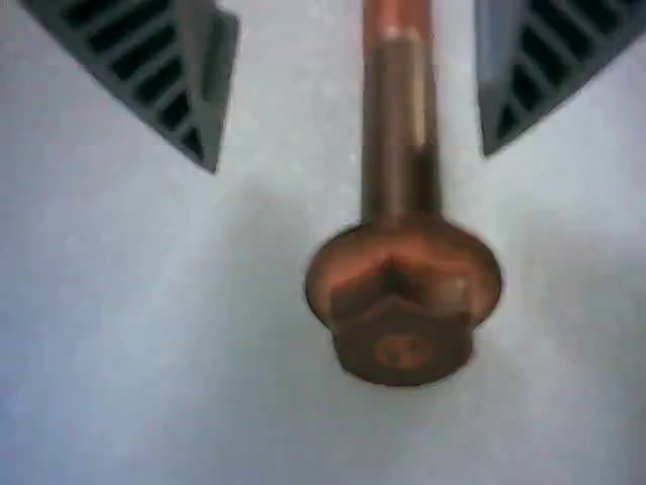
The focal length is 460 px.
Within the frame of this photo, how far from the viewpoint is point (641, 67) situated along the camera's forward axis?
0.317 feet

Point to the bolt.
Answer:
[402, 294]
